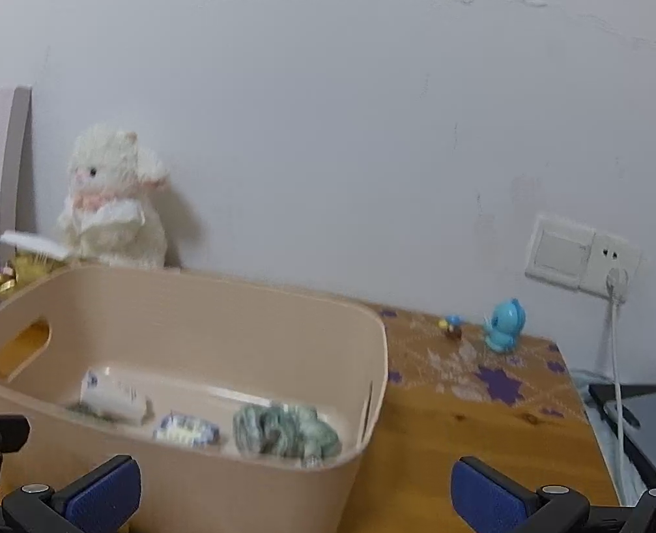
[request] In this image, is the spot at pixel (343,497) over 100 mm away from the camera?
[reply] yes
[request] How far is the spot at pixel (33,185) away from the spot at pixel (257,311), in mm?
[reply] about 552 mm
[request] What's the straight distance from the spot at pixel (428,194) over to the spot at pixel (343,497), in mm?
[reply] about 459 mm
[request] Is the spot at pixel (604,269) or the spot at pixel (458,414) the nearer one?
[reply] the spot at pixel (458,414)
[request] Could you figure out which of the spot at pixel (111,193) and the spot at pixel (257,311) is farther away?
[reply] the spot at pixel (111,193)
[request] What distance separates the spot at pixel (428,194) from the camera, in mm?
[reply] about 629 mm
